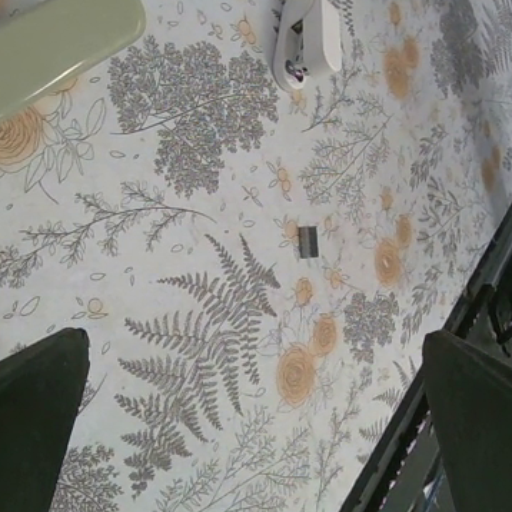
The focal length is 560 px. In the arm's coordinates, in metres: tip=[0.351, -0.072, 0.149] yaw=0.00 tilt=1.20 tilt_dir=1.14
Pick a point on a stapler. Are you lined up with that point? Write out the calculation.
Stapler: pixel (308, 50)
Going straight down, the gripper lands at: (25, 340)
Gap right in the image ≈ 0.154 m
Gap up in the image ≈ 0.184 m
Image right, in the arm's axes = (cos(yaw), sin(yaw)) = (cos(0.00), sin(0.00)) = (1.000, 0.000)
Image up, in the arm's axes = (-sin(yaw), cos(yaw)) = (0.000, 1.000)
Move = gap right * image right + gap up * image up = 0.154 * (1.000, 0.000) + 0.184 * (0.000, 1.000) = (0.154, 0.184) m
New position = tip + move = (0.351, -0.072) + (0.154, 0.184) = (0.505, 0.112) m
Length of the move = sqrt(0.154^2 + 0.184^2) = 0.240 m
Lined up (within 0.02 m)? 0.240 >= 0.02, so no
